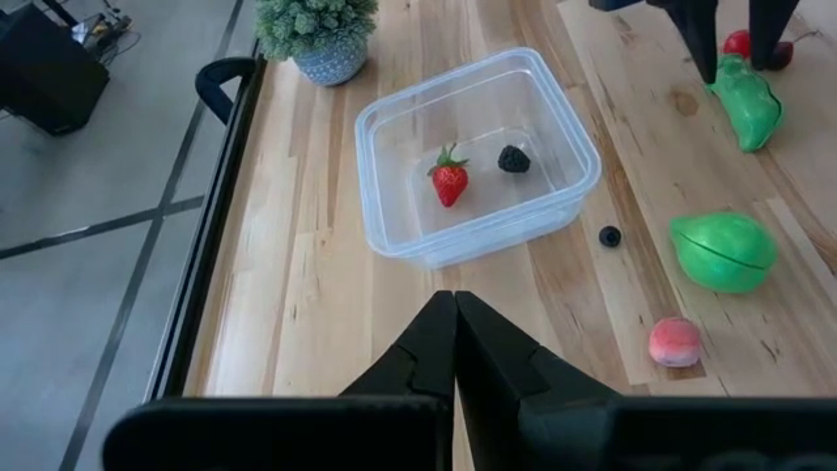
If the red toy strawberry @ (449,177) stays put and the bright green ball @ (723,251) is nudged so they separate, which way is the bright green ball @ (723,251) nudged, left or right, as the camera sees it?
A: left
B: right
Answer: B
If someone looks at a mirrored copy of this photo, which side, left or right, should they search for the bright green ball @ (723,251)?
A: left
B: right
Answer: A
If the gripper pushed the small dark berry @ (611,236) sideways away from itself, which way would the small dark berry @ (611,236) slide, right or left, from the camera's view?
A: right
B: left
Answer: A
If the lens is focused on the red toy strawberry @ (449,177), should I tell the photographer to turn the focus nearer or farther to sharpen the bright green ball @ (723,251)?
A: farther
B: nearer
Answer: B
Sweeping a ruler's edge bottom-to-top across the picture, which object does it meet first, the red toy strawberry @ (449,177) or the bright green ball @ (723,251)?
A: the bright green ball
B: the red toy strawberry
Answer: A
Gripper yanks the small dark berry @ (611,236) sideways, camera view: which way does it go, left or right?
A: left
B: right
Answer: A
